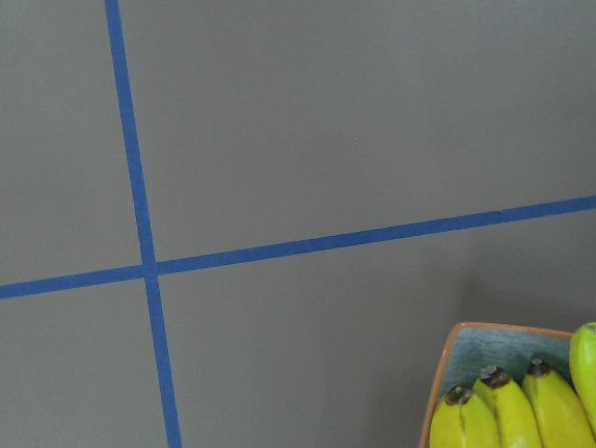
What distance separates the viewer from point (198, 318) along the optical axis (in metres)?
0.361

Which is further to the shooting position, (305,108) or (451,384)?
(305,108)

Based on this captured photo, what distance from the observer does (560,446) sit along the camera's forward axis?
11.86 inches

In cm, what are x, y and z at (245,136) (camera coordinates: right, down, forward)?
(-4.0, -6.6, 36.3)

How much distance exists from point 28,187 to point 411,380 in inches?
12.66

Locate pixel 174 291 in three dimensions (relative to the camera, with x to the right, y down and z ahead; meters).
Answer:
(-0.092, 0.050, 0.360)

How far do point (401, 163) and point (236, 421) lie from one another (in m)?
0.230

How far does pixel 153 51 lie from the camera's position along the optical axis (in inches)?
14.18

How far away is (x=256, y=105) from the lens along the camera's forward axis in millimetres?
363

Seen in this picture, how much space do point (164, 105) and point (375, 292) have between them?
0.213 m

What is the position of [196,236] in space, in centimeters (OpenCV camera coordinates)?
(-7.6, 0.9, 36.1)

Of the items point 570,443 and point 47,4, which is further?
point 47,4

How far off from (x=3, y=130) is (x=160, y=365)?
21.1 cm

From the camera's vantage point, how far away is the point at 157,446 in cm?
35.8

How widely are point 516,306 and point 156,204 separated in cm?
28.4

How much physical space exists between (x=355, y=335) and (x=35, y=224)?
253mm

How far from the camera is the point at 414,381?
0.368m

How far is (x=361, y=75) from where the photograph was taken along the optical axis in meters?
0.367

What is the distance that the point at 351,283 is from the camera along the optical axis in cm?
36.6

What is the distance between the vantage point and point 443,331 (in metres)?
0.369
